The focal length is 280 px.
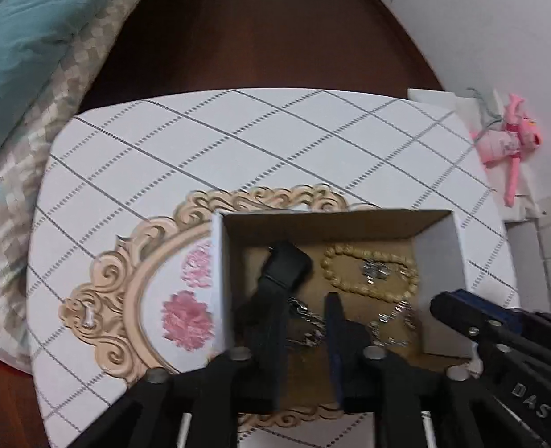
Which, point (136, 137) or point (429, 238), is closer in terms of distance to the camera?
point (429, 238)

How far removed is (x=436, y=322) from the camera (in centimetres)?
19.6

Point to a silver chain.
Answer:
(308, 323)

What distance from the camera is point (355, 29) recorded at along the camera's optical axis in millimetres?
1068

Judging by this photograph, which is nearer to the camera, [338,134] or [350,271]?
[350,271]

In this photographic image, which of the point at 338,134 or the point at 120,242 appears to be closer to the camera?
the point at 120,242

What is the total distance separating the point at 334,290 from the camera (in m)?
0.224

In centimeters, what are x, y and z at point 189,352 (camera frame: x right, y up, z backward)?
(-7.3, -10.4, -20.0)

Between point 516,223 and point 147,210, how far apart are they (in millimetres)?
946

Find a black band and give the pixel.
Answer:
(285, 268)

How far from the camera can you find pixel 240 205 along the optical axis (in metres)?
0.243

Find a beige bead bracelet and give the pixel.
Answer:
(370, 272)

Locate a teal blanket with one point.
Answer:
(11, 43)

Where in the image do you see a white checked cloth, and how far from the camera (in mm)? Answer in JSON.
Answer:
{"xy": [256, 127], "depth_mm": 272}

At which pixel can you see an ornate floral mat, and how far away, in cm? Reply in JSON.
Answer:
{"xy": [158, 306], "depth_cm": 21.0}

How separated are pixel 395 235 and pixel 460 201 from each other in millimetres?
122

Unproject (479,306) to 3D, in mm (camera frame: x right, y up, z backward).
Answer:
(120, -49, -124)

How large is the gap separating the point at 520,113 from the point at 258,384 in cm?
89.8

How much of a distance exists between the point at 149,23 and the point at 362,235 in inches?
56.84

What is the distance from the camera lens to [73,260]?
213 mm

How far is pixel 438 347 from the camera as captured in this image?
188 mm

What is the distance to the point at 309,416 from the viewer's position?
18.9cm

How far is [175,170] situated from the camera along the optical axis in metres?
0.250
